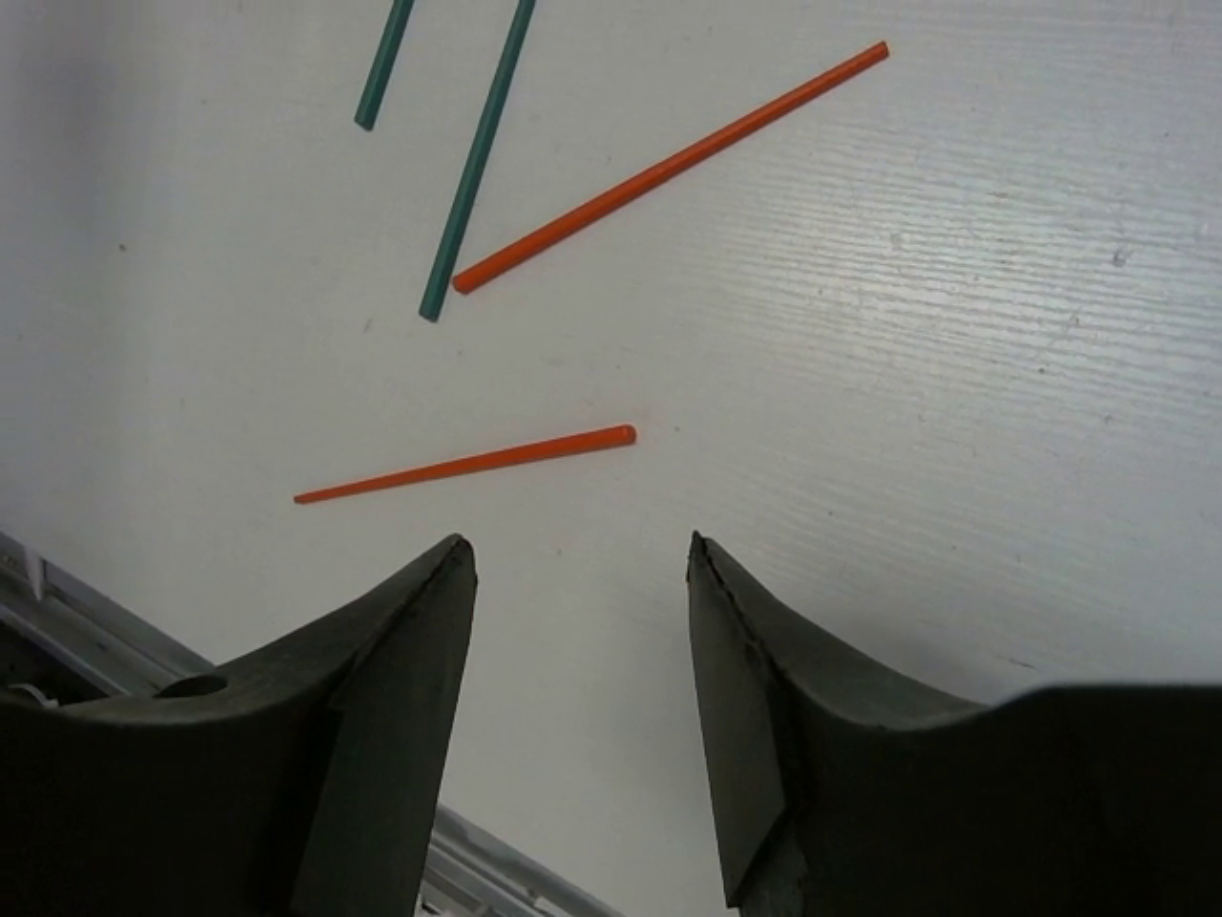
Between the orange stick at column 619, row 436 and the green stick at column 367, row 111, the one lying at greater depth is the green stick.
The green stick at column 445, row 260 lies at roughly 325 millimetres from the camera.
